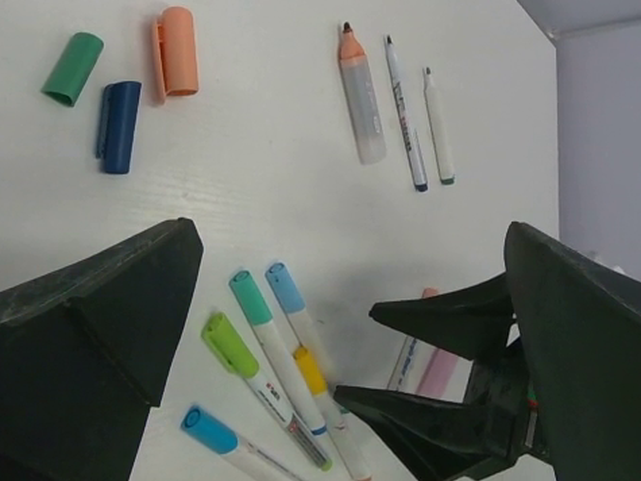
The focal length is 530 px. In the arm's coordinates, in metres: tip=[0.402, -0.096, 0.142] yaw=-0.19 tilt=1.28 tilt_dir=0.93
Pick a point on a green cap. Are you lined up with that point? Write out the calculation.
Green cap: pixel (220, 335)
Where the gripper would land if lowered straight down: (95, 234)
Gap right in the picture ~ 0.066 m
Gap up in the picture ~ -0.050 m
Picture right, in the arm's axes = (cos(yaw), sin(yaw)) = (cos(-0.19), sin(-0.19)) = (0.982, -0.189)
Picture up, in the arm's axes = (-sin(yaw), cos(yaw)) = (0.189, 0.982)
Move = gap right * picture right + gap up * picture up = 0.066 * (0.982, -0.189) + (-0.050) * (0.189, 0.982) = (0.055, -0.062) m
Goal = tip + move = (0.402, -0.096) + (0.055, -0.062) = (0.457, -0.158) m
Length of the move = sqrt(0.055**2 + (-0.062)**2) = 0.083 m
Lined up (within 0.02 m)? 0.083 >= 0.02, so no
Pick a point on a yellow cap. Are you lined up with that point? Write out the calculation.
Yellow cap: pixel (304, 360)
Where the gripper would land if lowered straight down: (95, 234)
Gap right in the picture ~ 0.134 m
Gap up in the picture ~ -0.072 m
Picture right, in the arm's axes = (cos(yaw), sin(yaw)) = (cos(-0.19), sin(-0.19)) = (0.982, -0.189)
Picture up, in the arm's axes = (-sin(yaw), cos(yaw)) = (0.189, 0.982)
Move = gap right * picture right + gap up * picture up = 0.134 * (0.982, -0.189) + (-0.072) * (0.189, 0.982) = (0.118, -0.096) m
Goal = tip + move = (0.402, -0.096) + (0.118, -0.096) = (0.520, -0.192) m
Length of the move = sqrt(0.118**2 + (-0.096)**2) = 0.152 m
Lined up (within 0.02 m)? 0.152 >= 0.02, so no
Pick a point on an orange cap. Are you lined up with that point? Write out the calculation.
Orange cap: pixel (176, 60)
Where the gripper would land if lowered straight down: (95, 234)
Gap right in the picture ~ 0.020 m
Gap up in the picture ~ 0.080 m
Picture right, in the arm's axes = (cos(yaw), sin(yaw)) = (cos(-0.19), sin(-0.19)) = (0.982, -0.189)
Picture up, in the arm's axes = (-sin(yaw), cos(yaw)) = (0.189, 0.982)
Move = gap right * picture right + gap up * picture up = 0.020 * (0.982, -0.189) + 0.080 * (0.189, 0.982) = (0.035, 0.075) m
Goal = tip + move = (0.402, -0.096) + (0.035, 0.075) = (0.437, -0.021) m
Length of the move = sqrt(0.035**2 + 0.075**2) = 0.083 m
Lined up (within 0.02 m)? 0.083 >= 0.02, so no
